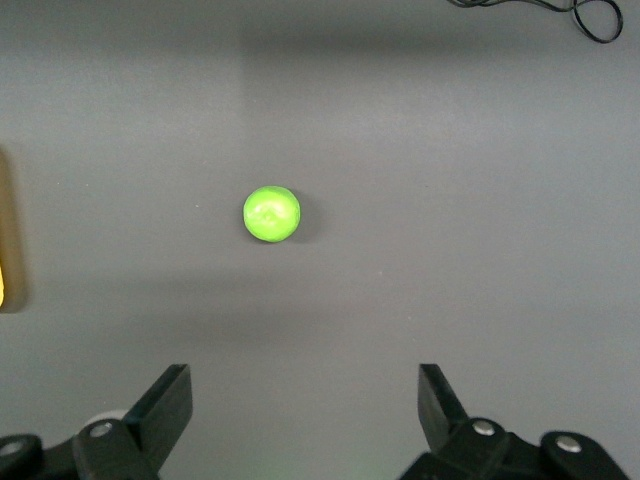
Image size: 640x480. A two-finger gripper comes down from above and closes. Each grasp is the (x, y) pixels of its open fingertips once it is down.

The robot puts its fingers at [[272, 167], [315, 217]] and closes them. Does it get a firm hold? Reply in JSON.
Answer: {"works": false, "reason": "slips"}

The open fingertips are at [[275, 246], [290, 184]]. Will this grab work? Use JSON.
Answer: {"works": true}

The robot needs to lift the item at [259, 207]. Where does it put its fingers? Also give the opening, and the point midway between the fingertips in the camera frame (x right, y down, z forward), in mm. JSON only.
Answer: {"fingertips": [[249, 189], [295, 236]], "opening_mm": 90, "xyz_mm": [-69, -39, 535]}

